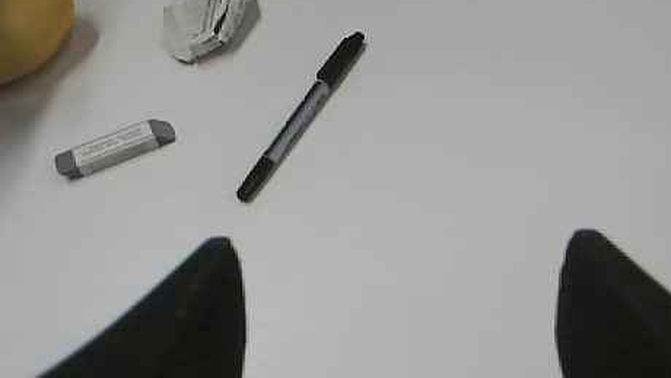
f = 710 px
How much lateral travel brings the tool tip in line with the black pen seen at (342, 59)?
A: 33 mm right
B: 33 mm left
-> B: 33 mm left
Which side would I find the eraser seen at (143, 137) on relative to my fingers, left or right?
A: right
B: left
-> B: left
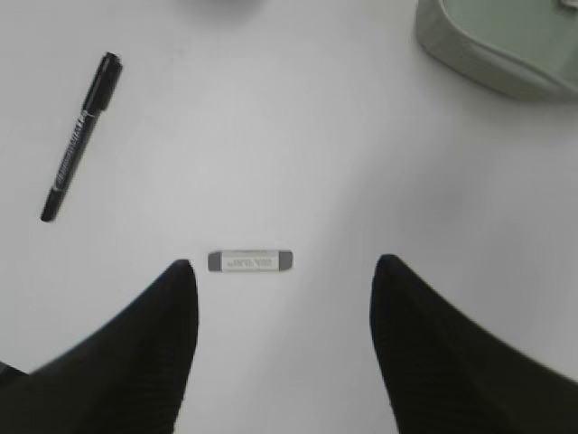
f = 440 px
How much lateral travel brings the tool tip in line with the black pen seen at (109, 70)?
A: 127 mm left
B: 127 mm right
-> A: 127 mm left
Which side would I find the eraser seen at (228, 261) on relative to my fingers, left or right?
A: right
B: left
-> B: left
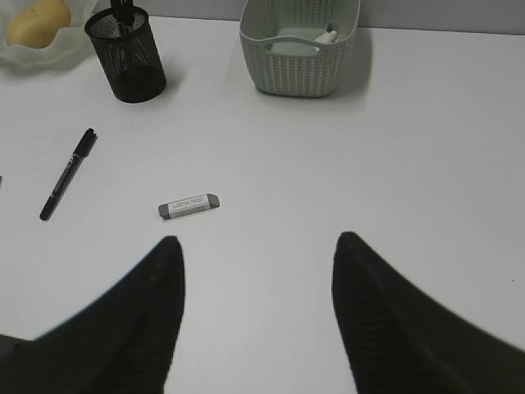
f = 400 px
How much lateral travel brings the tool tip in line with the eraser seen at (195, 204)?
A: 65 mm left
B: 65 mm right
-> A: 65 mm left
